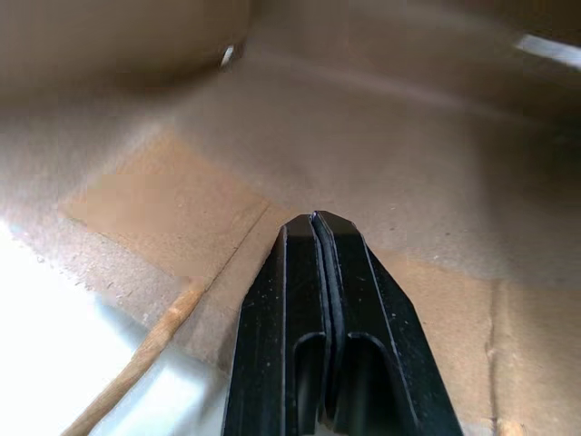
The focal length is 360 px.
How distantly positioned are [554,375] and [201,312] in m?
0.084

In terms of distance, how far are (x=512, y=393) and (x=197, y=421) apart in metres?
0.070

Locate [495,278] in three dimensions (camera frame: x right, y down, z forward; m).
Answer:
(0.060, 0.018, 0.103)

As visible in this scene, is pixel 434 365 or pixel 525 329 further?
pixel 525 329

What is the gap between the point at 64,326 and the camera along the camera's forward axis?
0.090 metres

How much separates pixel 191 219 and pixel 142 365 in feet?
0.136

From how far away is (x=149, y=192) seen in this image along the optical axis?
109 millimetres

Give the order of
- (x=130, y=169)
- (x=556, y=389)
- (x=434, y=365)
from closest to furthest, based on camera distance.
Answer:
(x=434, y=365) → (x=556, y=389) → (x=130, y=169)

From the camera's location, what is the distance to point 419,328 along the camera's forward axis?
60 millimetres

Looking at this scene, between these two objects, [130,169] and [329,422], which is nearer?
[329,422]

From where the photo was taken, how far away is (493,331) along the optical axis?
9.1 centimetres

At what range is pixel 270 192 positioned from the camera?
0.116m

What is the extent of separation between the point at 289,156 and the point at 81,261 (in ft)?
0.236

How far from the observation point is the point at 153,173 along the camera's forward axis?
4.49 inches

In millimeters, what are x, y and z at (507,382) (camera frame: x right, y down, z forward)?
(50, 38, 81)

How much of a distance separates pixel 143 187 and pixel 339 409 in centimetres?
8.3

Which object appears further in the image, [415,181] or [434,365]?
[415,181]

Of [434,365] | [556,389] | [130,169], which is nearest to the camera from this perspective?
[434,365]

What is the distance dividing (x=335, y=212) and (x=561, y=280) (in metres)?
0.068

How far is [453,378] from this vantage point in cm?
8.1

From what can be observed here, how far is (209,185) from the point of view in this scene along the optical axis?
0.376 ft

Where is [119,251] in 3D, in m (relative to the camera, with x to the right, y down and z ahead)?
(-0.045, 0.009, 0.096)

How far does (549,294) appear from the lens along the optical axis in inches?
3.90
